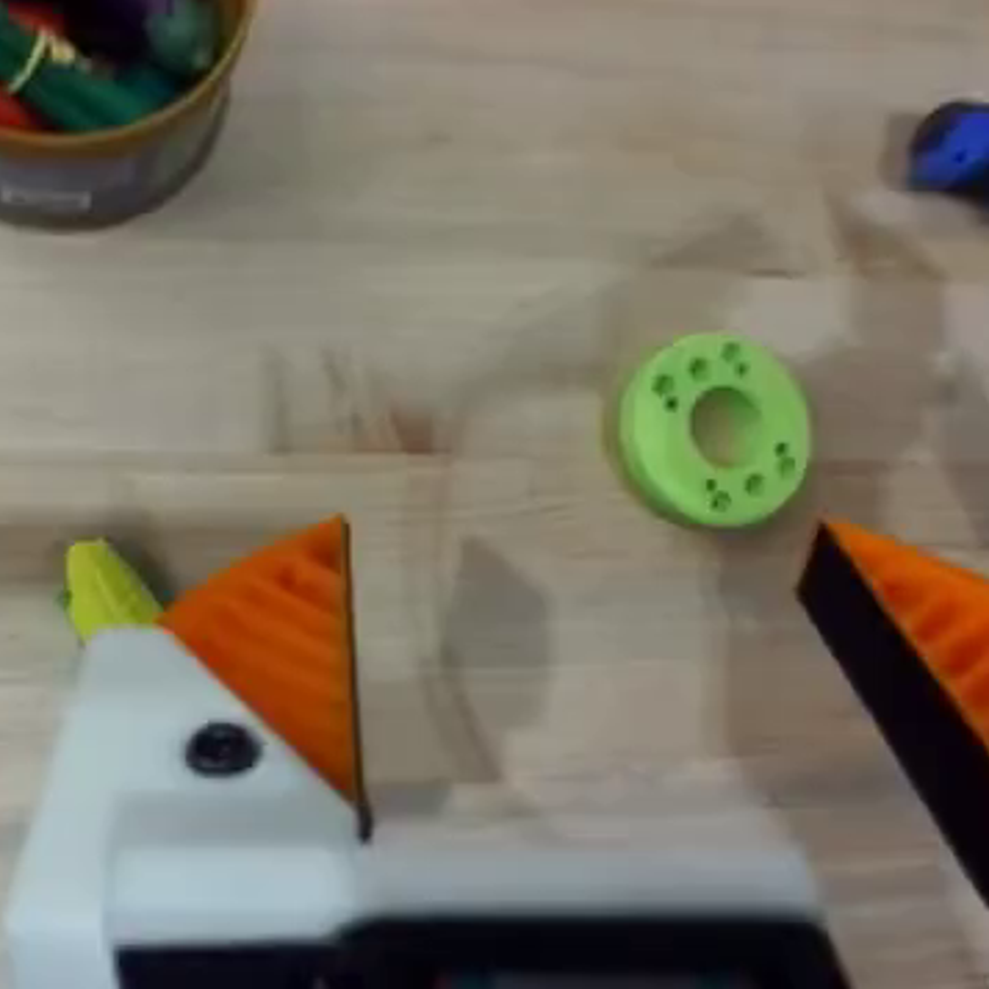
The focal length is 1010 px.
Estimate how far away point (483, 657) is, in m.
0.432
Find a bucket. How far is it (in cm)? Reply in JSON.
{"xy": [45, 103], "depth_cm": 34.8}
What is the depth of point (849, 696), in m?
0.469
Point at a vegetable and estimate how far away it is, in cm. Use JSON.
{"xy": [112, 585], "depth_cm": 37.6}
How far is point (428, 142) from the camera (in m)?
0.454
